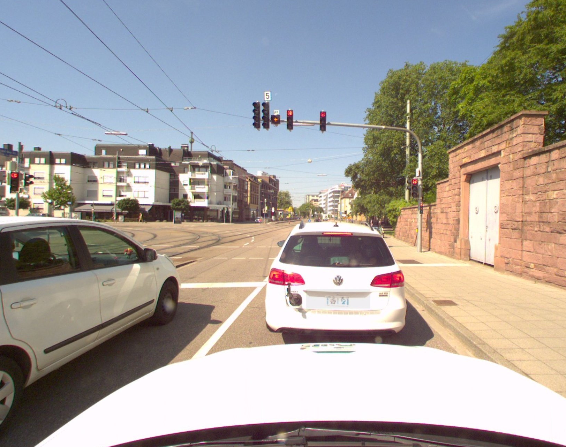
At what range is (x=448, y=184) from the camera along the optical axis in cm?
1197

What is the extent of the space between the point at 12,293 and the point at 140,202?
68.7m

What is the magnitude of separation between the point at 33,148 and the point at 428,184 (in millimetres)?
78970

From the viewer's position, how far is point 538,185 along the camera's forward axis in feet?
21.9

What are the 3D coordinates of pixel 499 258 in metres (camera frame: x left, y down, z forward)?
(-5.69, 0.90, 8.28)

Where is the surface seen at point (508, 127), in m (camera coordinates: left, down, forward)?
(-5.68, -2.39, 7.81)

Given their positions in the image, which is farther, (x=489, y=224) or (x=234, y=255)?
(x=234, y=255)

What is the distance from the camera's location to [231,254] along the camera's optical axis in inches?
542

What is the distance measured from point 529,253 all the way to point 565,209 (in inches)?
58.6

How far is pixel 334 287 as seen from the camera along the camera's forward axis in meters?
3.65

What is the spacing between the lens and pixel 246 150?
69.9 ft

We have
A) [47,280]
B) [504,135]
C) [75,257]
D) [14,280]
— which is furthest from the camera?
[504,135]

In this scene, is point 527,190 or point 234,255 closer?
point 527,190

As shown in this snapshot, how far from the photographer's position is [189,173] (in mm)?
71937

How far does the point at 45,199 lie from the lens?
5774 centimetres

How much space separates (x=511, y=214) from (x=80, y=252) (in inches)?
340

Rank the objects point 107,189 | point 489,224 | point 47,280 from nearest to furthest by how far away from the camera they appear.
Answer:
point 47,280, point 489,224, point 107,189

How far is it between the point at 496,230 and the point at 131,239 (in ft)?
29.9

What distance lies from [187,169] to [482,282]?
74.4 m

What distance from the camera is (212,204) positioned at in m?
73.2

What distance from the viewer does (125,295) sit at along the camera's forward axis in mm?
4039

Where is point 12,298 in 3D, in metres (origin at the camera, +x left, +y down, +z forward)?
(1.94, 0.53, 2.74)

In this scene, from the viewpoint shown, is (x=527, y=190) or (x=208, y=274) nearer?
(x=527, y=190)
